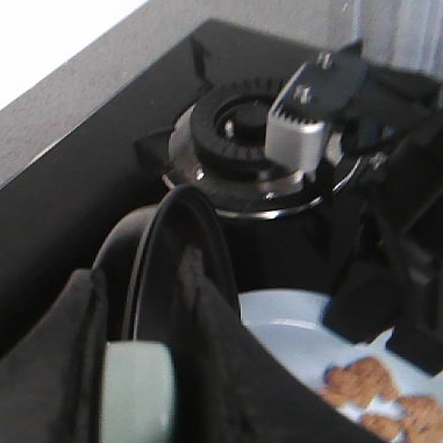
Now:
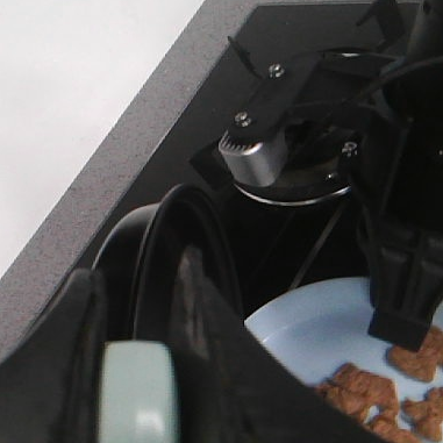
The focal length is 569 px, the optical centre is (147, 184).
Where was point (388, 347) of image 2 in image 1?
[330, 367]
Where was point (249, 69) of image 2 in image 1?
[199, 72]
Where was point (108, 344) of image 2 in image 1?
on the gripper
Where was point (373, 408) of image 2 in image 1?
hidden
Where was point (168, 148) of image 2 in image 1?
[94, 126]
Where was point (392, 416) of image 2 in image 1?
hidden
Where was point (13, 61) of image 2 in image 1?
out of view
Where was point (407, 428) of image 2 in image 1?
out of view
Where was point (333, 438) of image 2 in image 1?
on the gripper
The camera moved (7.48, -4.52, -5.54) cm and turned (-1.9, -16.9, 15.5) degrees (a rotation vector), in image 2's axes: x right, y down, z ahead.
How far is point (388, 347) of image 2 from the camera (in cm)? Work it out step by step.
Match in image 1: (330, 367)
Lens distortion: small
Without the rotation = (330, 367) rotated by (1.9, 16.9, -15.5) degrees = (587, 287)
Shift in x = 587 - 388 = 199 px
Pixels from centre = 587 - 147 = 440 px
Depth = (focal length * move right - pixels from centre * move ahead) / shift = (569 * 7.48 - 440 * (-5.54)) / 199 = (4256.12 - (-2437.6)) / 199 = 6693.72 / 199 = 33.6 cm
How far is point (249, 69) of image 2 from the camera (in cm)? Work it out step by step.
Match in image 1: (199, 72)
Lens distortion: small
Without the rotation = (199, 72) rotated by (1.9, 16.9, -15.5) degrees = (339, 10)
Shift in x = 339 - 249 = 90 px
Pixels from centre = 339 - 147 = 192 px
Depth = (focal length * move right - pixels from centre * move ahead) / shift = (569 * 7.48 - 192 * (-5.54)) / 90 = (4256.12 - (-1063.68)) / 90 = 5319.8 / 90 = 59.1 cm
